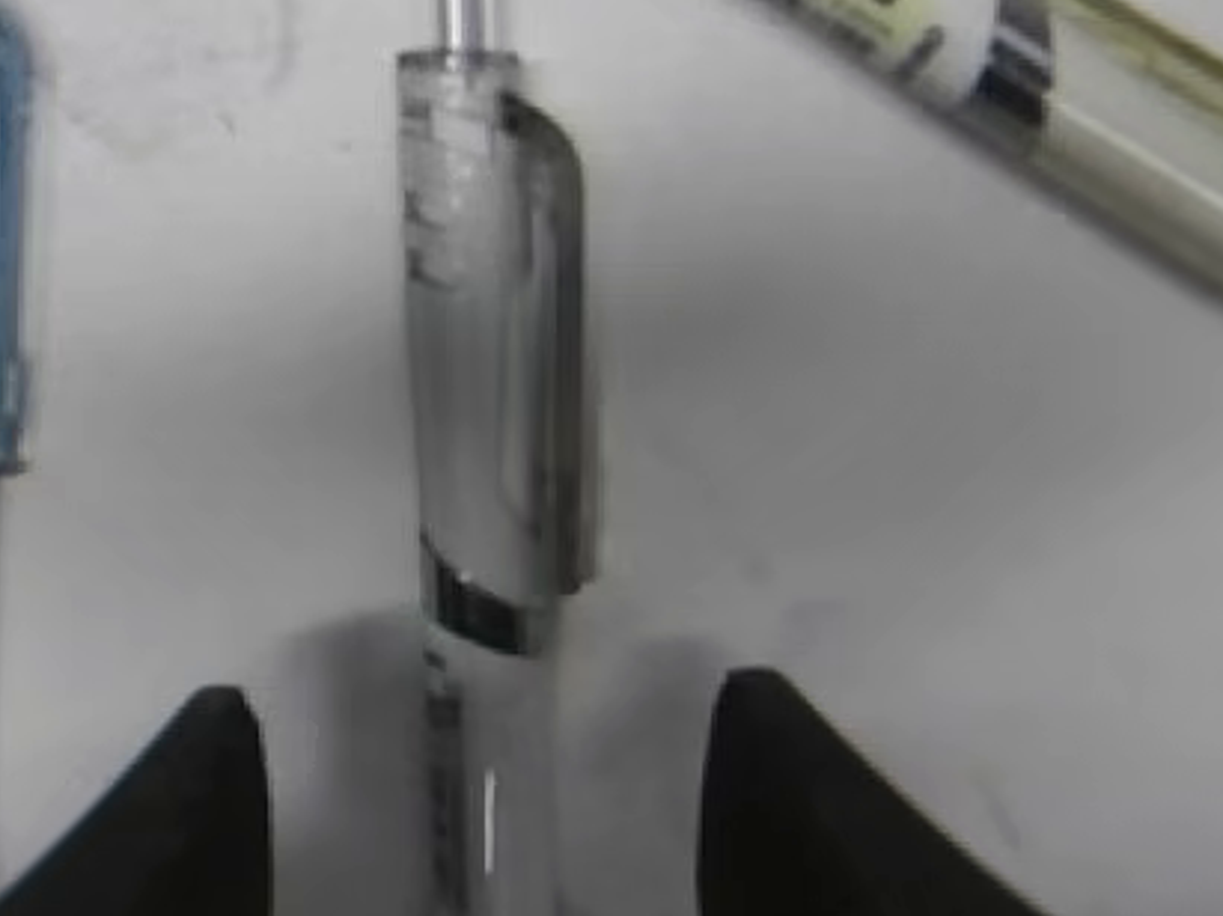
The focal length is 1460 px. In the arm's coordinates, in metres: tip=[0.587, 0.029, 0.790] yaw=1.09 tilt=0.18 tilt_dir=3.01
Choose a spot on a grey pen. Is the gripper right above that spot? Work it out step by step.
Grey pen: pixel (498, 429)
Where the gripper would land: (491, 745)
Gap right in the picture ≈ 0.000 m
Gap up in the picture ≈ 0.030 m
Picture right, in the arm's axes = (cos(yaw), sin(yaw)) = (cos(1.09), sin(1.09)) = (0.462, 0.887)
Picture up, in the arm's axes = (-sin(yaw), cos(yaw)) = (-0.887, 0.462)
Move = gap right × picture right + gap up × picture up = 0.000 × (0.462, 0.887) + 0.030 × (-0.887, 0.462) = (-0.027, 0.014) m
Goal = tip + move = (0.587, 0.029) + (-0.027, 0.014) = (0.560, 0.043) m
Distance to move = √((-0.027)² + 0.014²) = 0.030 m
Lined up (within 0.02 m)? 0.030 ≥ 0.02, so no
